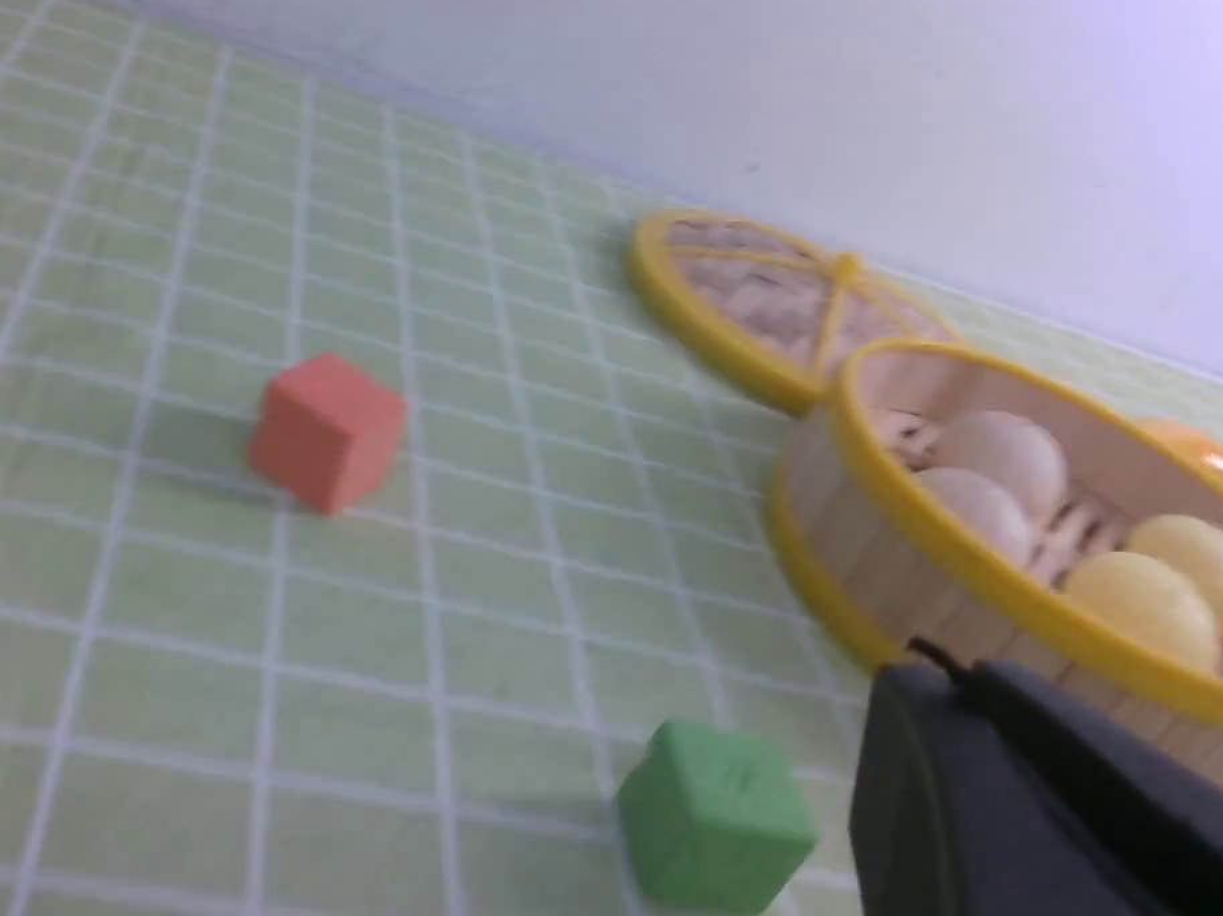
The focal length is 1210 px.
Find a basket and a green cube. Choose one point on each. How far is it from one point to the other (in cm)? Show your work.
Basket: at (896, 576), depth ≈ 41.7 cm
Green cube: at (718, 826), depth ≈ 29.2 cm
Gap in the image plane ≈ 9.8 cm
Depth gap = 41.7 - 29.2 = 12.5 cm
Total distance = √(gap in the image plane² + depth gap²) = √(9.8² + 12.5²) = 15.9 cm
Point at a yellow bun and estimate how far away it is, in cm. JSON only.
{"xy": [1176, 539], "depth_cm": 48.0}
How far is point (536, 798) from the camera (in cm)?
32.2
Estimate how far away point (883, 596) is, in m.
0.422
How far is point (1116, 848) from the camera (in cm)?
8.7
